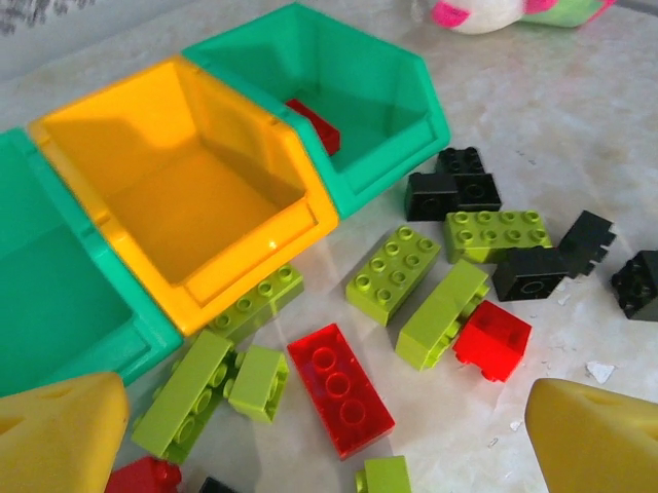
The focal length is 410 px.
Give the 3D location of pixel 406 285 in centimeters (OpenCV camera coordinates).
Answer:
(5.3, 2.2, 25.2)

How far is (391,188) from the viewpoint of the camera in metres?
0.326

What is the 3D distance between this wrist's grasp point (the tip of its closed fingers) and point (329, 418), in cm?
12.4

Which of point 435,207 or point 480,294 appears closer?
point 480,294

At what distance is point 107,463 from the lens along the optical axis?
88mm

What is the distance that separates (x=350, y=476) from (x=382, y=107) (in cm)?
27.3

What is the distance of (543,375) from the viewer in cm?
23.4

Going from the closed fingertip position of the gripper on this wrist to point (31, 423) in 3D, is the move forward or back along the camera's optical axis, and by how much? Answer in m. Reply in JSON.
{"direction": "back", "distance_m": 0.026}

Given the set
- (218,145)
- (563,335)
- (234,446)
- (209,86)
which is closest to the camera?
(234,446)

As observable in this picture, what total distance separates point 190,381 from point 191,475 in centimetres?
5.1

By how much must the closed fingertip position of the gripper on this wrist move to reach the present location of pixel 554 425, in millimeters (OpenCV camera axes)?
(48, 3, -10)

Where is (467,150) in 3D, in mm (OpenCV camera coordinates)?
(113, -78, 314)

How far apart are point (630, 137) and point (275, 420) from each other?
376mm

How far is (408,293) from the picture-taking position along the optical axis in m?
0.258

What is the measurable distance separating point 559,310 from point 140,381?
0.869 feet

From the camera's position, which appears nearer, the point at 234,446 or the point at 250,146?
the point at 234,446

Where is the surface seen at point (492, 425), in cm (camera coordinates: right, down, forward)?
(9.3, 9.6, 21.9)

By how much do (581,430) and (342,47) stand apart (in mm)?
329

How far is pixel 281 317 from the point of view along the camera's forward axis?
0.263 m

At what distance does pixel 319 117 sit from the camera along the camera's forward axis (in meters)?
0.341

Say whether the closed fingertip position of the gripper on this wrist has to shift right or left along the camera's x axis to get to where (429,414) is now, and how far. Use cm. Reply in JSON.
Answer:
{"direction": "right", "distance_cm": 5.9}

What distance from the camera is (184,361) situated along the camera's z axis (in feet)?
0.708

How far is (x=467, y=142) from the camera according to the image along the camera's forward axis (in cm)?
35.5

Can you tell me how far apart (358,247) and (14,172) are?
24.1cm

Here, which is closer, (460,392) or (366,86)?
(460,392)

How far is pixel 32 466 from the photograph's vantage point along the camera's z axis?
0.066 metres

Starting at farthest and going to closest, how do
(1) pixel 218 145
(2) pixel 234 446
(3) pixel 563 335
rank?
(1) pixel 218 145 → (3) pixel 563 335 → (2) pixel 234 446
